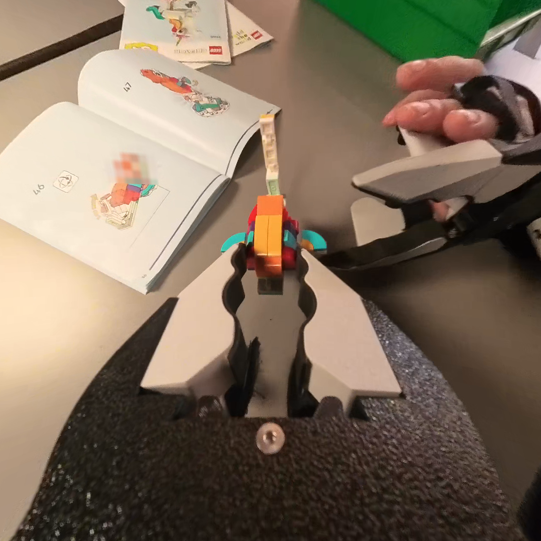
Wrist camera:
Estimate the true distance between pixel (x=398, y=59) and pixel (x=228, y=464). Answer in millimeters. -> ~476 mm
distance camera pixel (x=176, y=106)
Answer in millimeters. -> 223 mm.
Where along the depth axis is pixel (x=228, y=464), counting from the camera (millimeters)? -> The depth is 45 mm.
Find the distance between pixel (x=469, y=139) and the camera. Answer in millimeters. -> Close to 126 mm.
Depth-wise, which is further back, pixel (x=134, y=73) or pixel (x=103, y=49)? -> I think pixel (x=103, y=49).
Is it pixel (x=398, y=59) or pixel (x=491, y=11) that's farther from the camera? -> I'd go with pixel (x=398, y=59).
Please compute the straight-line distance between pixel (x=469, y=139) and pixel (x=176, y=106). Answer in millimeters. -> Best guess: 231 mm.
